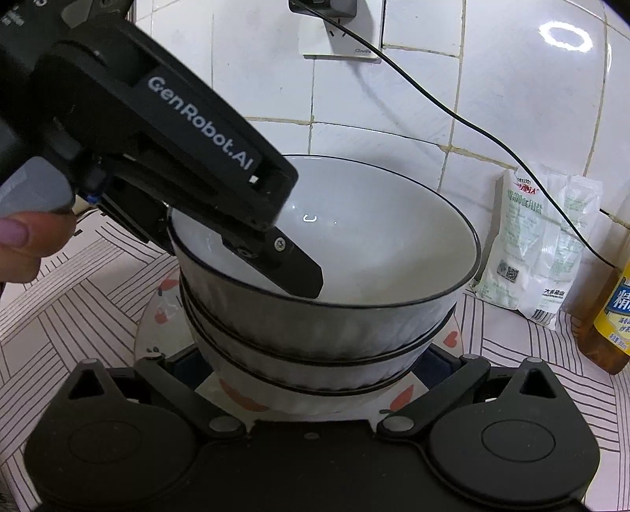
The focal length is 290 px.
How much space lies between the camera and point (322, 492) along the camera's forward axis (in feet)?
0.129

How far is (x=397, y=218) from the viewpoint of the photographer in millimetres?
136

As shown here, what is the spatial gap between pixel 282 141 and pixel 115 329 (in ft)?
0.865

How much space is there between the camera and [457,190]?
0.257m

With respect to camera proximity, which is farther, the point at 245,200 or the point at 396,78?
the point at 396,78

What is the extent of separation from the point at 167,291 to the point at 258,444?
0.506ft

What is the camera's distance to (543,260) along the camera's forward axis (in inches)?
7.67

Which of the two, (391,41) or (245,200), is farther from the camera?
(391,41)

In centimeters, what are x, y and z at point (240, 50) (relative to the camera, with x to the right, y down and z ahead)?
(-8.5, -26.6, 27.0)

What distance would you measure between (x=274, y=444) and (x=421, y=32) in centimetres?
30.8

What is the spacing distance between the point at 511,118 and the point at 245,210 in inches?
10.54

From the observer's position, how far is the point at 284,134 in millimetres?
311

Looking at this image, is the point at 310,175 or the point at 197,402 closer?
the point at 197,402

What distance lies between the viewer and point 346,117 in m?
0.271

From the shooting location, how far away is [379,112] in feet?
0.828

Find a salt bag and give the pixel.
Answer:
[540,244]

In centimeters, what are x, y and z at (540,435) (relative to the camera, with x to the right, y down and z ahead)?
(4.9, 3.5, 4.1)

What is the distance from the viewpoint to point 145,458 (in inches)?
1.61
